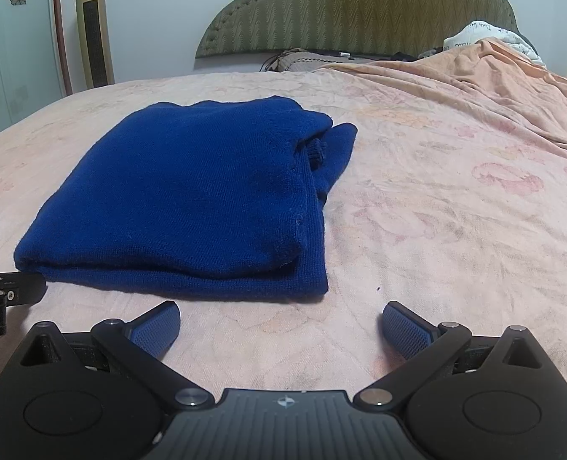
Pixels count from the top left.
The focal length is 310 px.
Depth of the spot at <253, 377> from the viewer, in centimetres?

12 cm

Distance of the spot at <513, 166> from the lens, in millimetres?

270 mm

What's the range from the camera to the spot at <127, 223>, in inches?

6 in

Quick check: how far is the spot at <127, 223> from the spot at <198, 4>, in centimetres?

147 cm

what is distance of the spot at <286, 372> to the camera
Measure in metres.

0.12 m

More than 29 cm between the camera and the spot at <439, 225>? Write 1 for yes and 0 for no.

0

